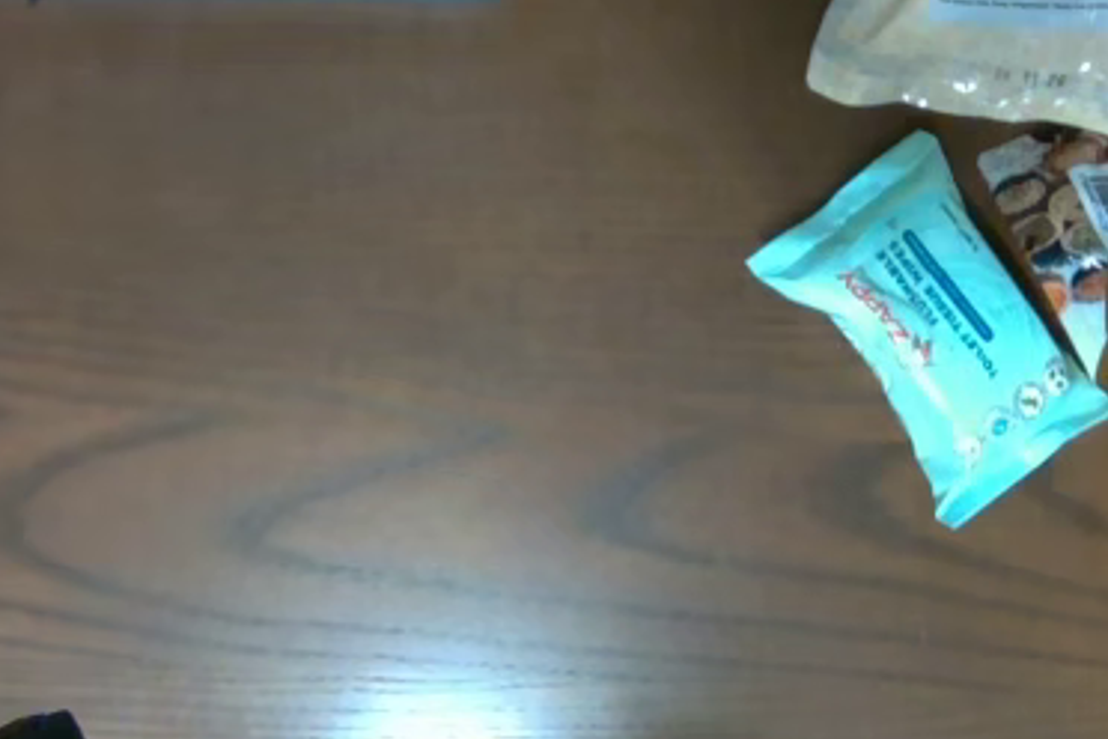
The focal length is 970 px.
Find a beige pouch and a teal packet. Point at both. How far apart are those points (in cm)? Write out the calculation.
Beige pouch: at (1020, 10), depth ≈ 33.0 cm
Teal packet: at (886, 263), depth ≈ 34.6 cm
Gap in the image plane ≈ 9.5 cm
Depth gap = 34.6 - 33.0 = 1.6 cm
Total distance = sqrt(gap in the image plane^2 + depth gap^2) = sqrt(9.5^2 + 1.6^2) = 9.6 cm
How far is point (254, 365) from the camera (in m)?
0.376
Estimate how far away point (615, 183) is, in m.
0.379
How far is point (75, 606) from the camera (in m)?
0.374
